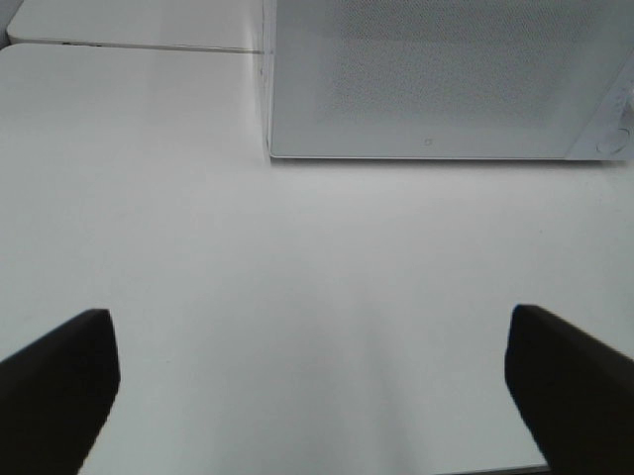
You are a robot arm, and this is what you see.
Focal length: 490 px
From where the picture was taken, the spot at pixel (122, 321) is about 38.5 cm away.
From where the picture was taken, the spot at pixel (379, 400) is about 35.6 cm away.
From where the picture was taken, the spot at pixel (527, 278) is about 43.8 cm away.
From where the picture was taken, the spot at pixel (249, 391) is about 35.4 cm away.
